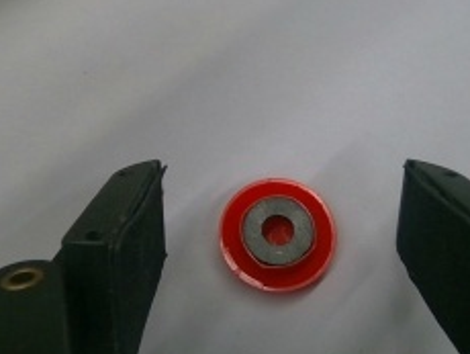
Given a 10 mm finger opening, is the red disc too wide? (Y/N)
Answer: Y.
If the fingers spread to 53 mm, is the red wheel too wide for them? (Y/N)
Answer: N.
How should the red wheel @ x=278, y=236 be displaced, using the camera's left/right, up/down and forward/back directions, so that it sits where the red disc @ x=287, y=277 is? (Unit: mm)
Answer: 2 mm right, 9 mm down and 5 mm back.
